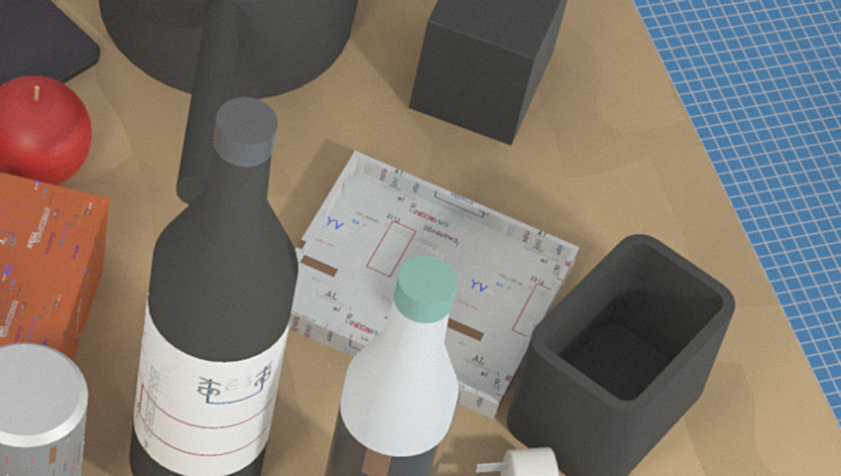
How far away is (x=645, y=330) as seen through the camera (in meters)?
1.715

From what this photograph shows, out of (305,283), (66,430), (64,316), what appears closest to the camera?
(66,430)

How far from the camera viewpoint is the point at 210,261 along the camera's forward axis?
144.4cm

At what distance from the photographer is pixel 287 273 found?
1471 mm

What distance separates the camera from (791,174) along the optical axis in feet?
9.960

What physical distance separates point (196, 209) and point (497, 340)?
31.5 centimetres

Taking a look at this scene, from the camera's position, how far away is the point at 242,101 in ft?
4.594

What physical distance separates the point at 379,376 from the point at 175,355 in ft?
0.355

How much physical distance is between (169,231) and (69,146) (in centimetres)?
24.0

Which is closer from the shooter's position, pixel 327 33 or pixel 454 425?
pixel 454 425

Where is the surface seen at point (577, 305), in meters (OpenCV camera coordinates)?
(0.090, 0.039, 1.639)

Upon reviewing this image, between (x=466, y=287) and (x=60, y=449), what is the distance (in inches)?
12.93

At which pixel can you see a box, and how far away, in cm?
(485, 62), 175.7 cm

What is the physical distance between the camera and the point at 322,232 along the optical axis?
1.738m

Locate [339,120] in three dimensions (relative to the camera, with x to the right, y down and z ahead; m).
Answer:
(-0.051, -0.074, 1.798)

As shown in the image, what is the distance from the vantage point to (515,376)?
169.1 centimetres

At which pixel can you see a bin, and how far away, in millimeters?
(622, 356), 1713 millimeters

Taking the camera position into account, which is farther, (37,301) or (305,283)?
(305,283)

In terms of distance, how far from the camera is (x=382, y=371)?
1479mm
